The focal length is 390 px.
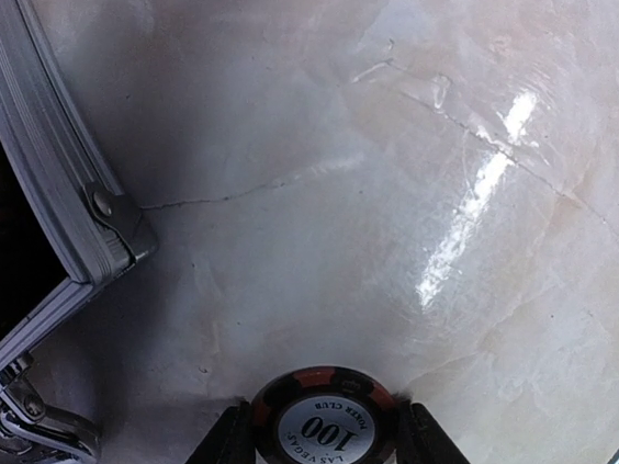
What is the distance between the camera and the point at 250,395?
0.095 m

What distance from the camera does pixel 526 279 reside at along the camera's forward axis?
0.291 ft

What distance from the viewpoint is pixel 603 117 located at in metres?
0.081

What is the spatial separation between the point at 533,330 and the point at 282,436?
0.073 metres

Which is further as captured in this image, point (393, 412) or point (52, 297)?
point (393, 412)

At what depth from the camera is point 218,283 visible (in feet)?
0.297

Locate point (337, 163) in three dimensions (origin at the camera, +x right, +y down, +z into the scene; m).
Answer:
(0.006, -0.015, 0.086)

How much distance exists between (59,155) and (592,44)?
0.134 metres

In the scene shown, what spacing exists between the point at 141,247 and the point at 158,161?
2.2 cm

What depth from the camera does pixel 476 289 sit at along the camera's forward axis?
0.089 m

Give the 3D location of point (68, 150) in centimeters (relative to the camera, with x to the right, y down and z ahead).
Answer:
(-5.1, -1.7, 7.0)

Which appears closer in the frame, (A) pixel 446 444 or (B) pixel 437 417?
(A) pixel 446 444

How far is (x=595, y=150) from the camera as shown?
83mm

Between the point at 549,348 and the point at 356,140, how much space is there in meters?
0.078

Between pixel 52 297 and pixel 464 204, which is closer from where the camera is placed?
pixel 52 297

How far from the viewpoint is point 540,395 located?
0.094m

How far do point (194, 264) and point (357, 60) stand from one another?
0.061 meters

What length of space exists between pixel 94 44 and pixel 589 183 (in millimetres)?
135

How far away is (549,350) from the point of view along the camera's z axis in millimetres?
92

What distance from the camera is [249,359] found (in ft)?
0.306

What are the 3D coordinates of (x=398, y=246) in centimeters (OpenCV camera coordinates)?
(2.1, 0.3, 8.8)
